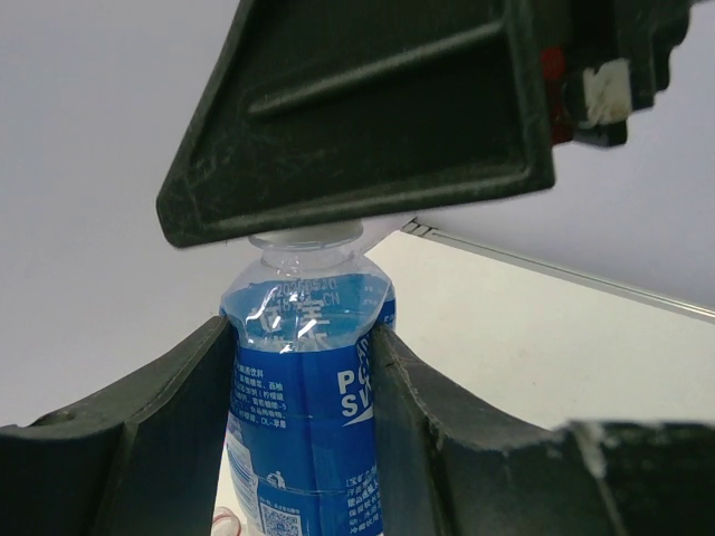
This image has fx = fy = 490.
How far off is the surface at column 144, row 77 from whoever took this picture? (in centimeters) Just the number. 57.9
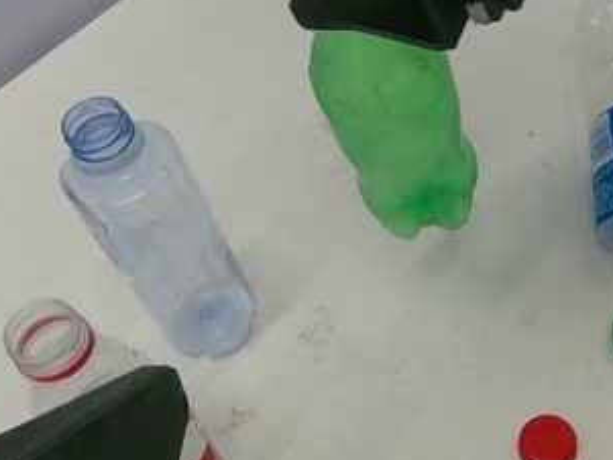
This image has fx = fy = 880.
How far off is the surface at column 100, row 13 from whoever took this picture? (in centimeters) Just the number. 77.3
